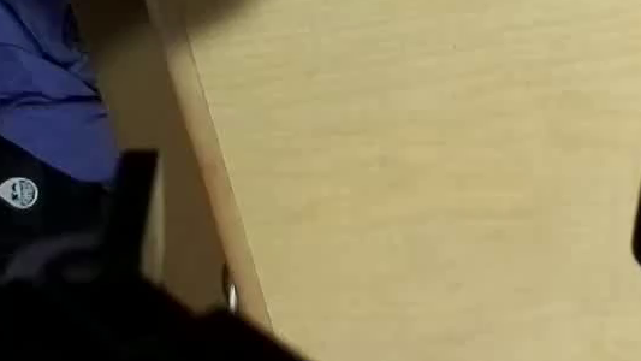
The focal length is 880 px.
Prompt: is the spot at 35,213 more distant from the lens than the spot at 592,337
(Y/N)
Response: Y

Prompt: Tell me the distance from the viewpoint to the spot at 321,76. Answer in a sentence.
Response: The spot at 321,76 lies at roughly 49.4 cm from the camera.

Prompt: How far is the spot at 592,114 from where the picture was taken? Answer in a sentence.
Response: Seen from the camera, the spot at 592,114 lies at a depth of 48.8 cm.

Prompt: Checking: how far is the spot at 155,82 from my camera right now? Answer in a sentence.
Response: The distance between the camera and the spot at 155,82 comes out to 54.4 cm.

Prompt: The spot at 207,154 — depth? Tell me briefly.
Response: The spot at 207,154 is at a depth of 53.5 cm.

